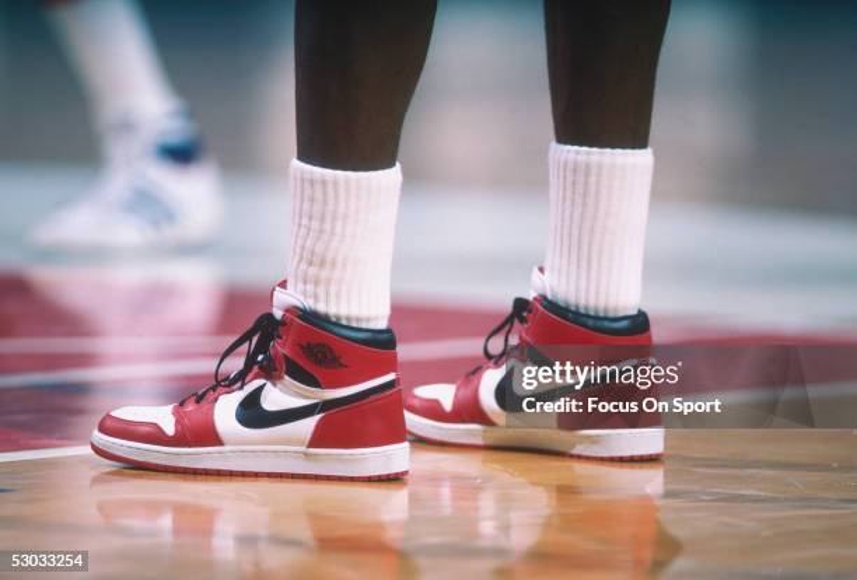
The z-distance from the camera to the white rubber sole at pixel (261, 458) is 2.66 m.
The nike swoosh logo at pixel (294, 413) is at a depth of 2.66 m.
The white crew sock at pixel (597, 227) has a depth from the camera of 2.81 m.
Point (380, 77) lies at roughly 2.61 m from the camera.
